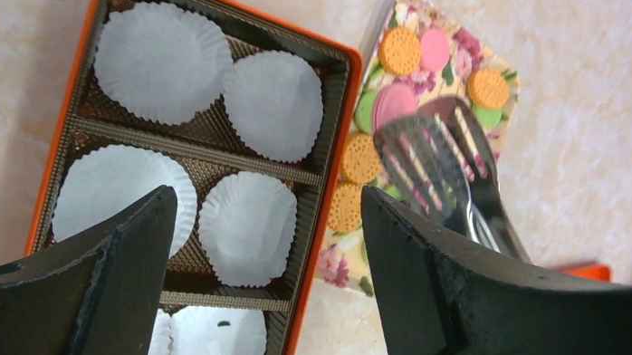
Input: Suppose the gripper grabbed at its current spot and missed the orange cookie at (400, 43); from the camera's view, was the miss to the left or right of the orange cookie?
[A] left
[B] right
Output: A
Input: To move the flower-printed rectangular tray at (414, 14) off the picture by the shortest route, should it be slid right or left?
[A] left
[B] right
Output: B
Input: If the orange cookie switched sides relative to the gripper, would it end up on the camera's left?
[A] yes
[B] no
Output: A
